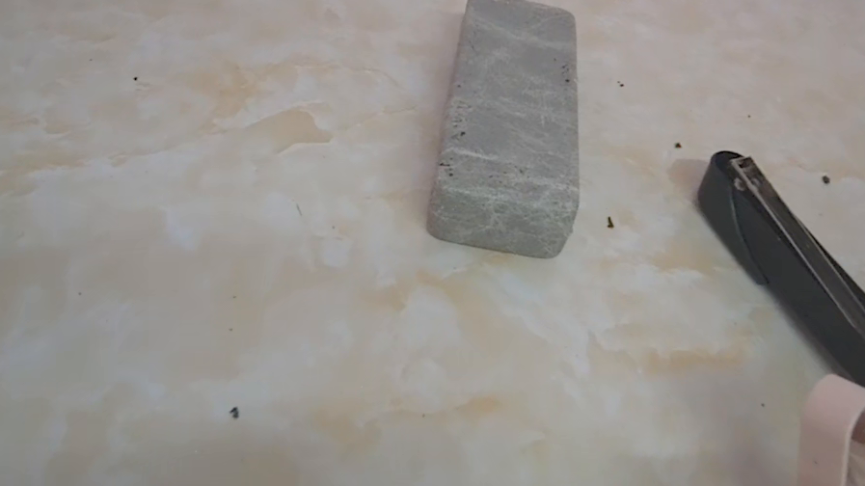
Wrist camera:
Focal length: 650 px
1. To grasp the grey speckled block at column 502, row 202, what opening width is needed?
~65 mm
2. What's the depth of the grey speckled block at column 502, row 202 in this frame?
~282 mm
